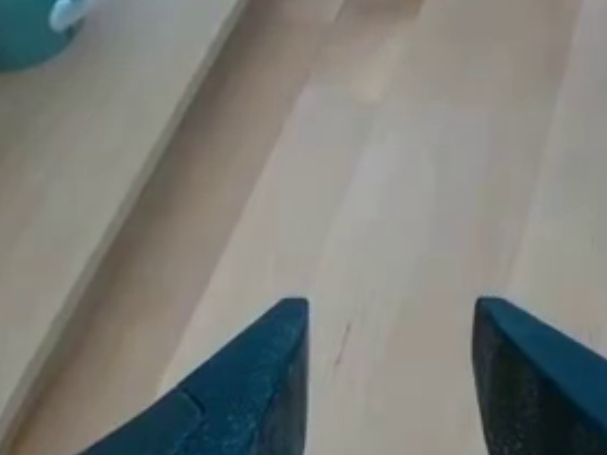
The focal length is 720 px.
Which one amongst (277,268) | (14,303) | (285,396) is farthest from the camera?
(277,268)

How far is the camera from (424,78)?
42.2cm

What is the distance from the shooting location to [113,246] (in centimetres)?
38.6

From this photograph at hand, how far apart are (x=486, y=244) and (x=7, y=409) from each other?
0.789 feet

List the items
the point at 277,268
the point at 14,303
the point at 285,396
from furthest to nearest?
the point at 277,268, the point at 14,303, the point at 285,396

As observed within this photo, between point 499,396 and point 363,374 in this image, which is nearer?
point 499,396

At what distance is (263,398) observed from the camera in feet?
0.24

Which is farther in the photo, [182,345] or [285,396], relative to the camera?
[182,345]

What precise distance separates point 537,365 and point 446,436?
0.872 ft

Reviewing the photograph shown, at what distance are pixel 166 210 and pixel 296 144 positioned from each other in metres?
0.08

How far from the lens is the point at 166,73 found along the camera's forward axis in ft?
1.27

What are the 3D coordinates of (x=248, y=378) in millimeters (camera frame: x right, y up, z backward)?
(-6, -16, -77)

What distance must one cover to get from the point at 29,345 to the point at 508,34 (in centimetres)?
32.1

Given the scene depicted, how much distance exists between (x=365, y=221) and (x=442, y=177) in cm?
5.0

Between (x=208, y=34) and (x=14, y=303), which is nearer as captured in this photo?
(x=14, y=303)

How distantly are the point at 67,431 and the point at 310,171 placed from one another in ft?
0.59

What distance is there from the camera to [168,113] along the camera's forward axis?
1.226 ft

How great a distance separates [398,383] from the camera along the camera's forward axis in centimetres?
34.3

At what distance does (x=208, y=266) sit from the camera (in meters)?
0.38

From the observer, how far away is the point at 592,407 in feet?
0.23

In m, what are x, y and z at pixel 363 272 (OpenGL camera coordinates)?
(0.031, -0.023, -0.370)

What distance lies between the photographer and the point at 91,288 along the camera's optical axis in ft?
1.23

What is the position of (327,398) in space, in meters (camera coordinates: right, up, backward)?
(0.012, -0.081, -0.342)
